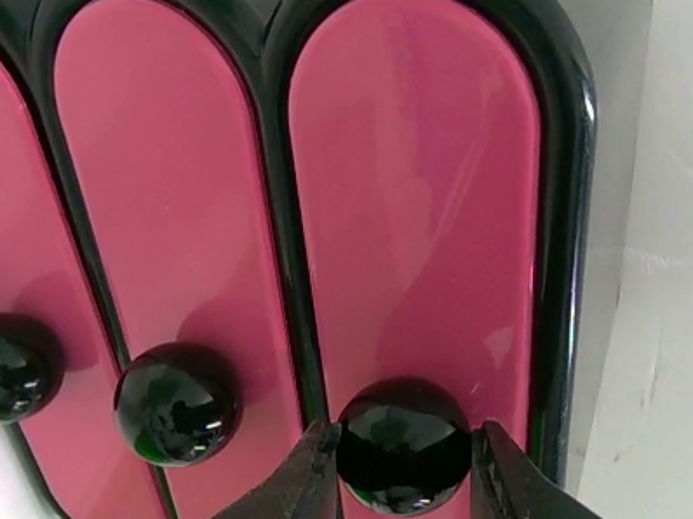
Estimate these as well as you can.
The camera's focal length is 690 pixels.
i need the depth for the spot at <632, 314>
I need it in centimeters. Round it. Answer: Maybe 35 cm.
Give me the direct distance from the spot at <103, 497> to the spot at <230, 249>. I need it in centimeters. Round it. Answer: They're about 11 cm apart.
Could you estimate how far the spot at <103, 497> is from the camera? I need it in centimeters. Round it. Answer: 22 cm, roughly.
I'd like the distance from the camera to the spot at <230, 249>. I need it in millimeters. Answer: The depth is 156 mm.
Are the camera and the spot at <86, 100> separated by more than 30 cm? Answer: no
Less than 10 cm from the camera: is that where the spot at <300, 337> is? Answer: no
